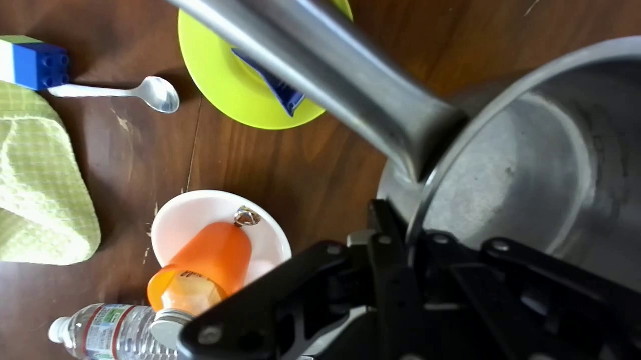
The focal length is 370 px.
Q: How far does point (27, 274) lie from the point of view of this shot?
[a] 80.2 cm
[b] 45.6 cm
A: [b]
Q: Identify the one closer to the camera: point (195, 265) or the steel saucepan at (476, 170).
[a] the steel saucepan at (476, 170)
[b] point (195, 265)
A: [a]
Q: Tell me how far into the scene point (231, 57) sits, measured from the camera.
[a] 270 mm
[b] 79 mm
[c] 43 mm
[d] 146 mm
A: [a]
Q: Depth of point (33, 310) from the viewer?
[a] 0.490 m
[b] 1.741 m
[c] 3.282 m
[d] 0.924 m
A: [a]
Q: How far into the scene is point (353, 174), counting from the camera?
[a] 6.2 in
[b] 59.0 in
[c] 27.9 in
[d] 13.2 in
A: [d]
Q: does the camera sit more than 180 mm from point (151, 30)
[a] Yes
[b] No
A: [a]
